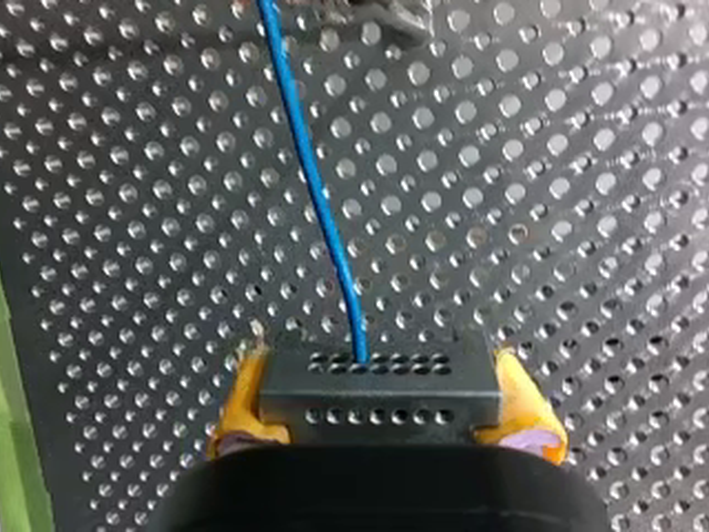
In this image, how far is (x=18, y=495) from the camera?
1.416ft

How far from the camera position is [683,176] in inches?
11.63

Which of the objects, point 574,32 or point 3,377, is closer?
point 574,32

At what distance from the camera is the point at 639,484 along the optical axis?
337mm

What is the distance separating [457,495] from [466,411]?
3.5 centimetres

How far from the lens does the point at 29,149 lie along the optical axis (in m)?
0.366

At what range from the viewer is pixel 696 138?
0.953 feet

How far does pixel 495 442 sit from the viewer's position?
110 mm

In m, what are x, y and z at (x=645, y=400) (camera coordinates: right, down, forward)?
(0.143, 0.066, 0.325)

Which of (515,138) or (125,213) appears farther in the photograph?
(125,213)

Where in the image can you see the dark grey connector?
[384, 402]

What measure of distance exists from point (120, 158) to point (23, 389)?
0.526 feet

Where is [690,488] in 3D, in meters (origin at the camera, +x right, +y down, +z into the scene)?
(0.169, 0.112, 0.331)

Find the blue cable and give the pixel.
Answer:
[311, 167]

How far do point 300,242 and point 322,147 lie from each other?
5.0 cm

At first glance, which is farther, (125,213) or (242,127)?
(125,213)

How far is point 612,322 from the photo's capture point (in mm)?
319

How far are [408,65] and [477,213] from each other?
76mm

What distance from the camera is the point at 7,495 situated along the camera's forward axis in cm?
43.4
